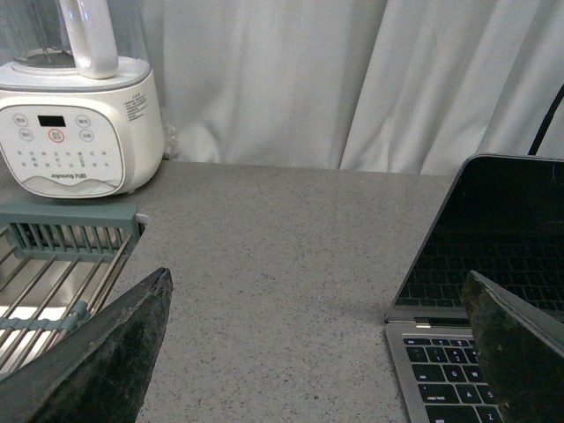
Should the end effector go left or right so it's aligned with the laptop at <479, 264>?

Right!

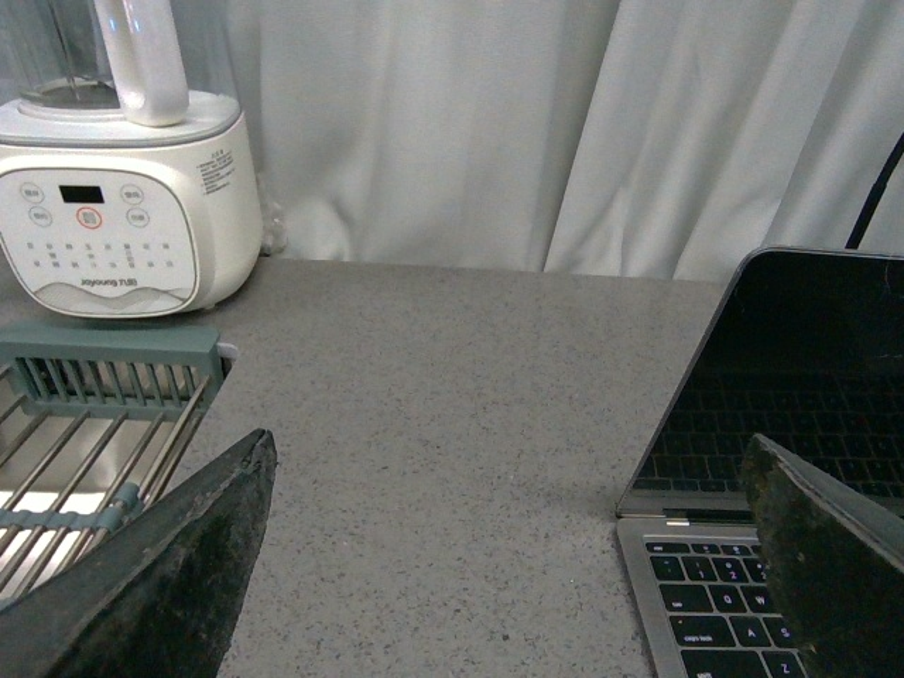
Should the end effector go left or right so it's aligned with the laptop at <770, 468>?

Right!

